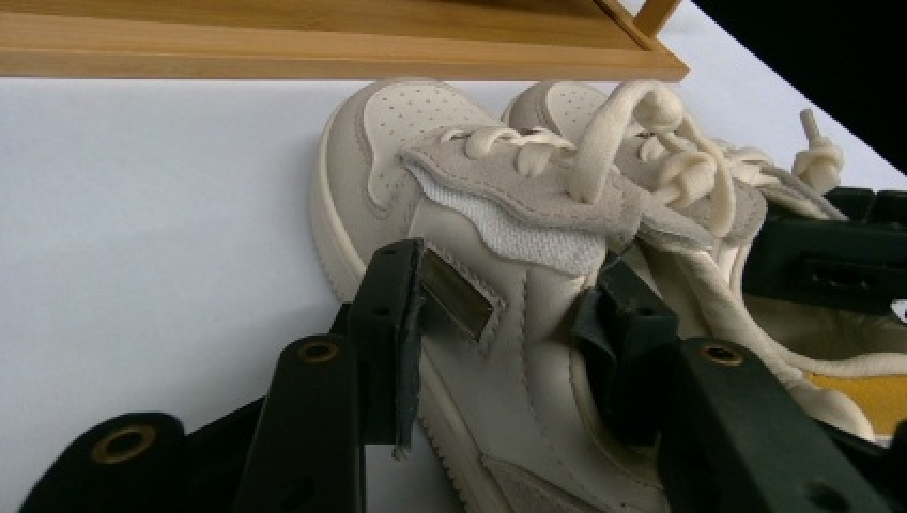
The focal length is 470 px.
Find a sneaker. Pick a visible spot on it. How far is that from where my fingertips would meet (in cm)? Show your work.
Where the fingertips would meet: at (493, 287), depth ≈ 11.4 cm
Sneaker: at (433, 176), depth ≈ 10.1 cm
Ahead = object depth - fingertip depth = 10.1 - 11.4 = -1.3 cm
Right of the fingertips ≈ -1.4 cm
Down from the fingertips ≈ -2.5 cm
Straight-line distance = √(ahead² + right² + down²) = √((-1.3)² + (-1.4)² + (-2.5)²) = 3.1 cm
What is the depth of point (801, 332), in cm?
13.6
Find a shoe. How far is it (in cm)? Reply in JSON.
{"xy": [846, 347], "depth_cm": 13.4}
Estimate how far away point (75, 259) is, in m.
0.119
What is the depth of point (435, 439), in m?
0.105
